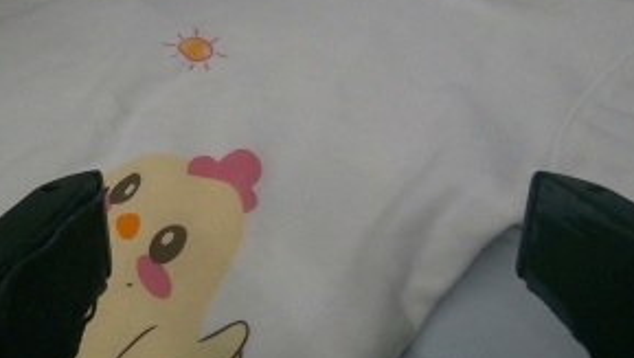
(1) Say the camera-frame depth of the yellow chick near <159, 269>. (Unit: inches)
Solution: ~5.5 inches
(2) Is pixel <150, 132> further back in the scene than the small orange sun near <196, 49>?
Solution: No
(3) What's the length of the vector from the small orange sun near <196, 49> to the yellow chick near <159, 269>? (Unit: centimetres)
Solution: ~10.6 centimetres
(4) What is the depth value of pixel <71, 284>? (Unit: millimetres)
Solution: ~75 millimetres
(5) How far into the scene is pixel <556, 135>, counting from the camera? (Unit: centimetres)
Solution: ~16.8 centimetres
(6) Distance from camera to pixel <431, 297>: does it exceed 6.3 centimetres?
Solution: Yes
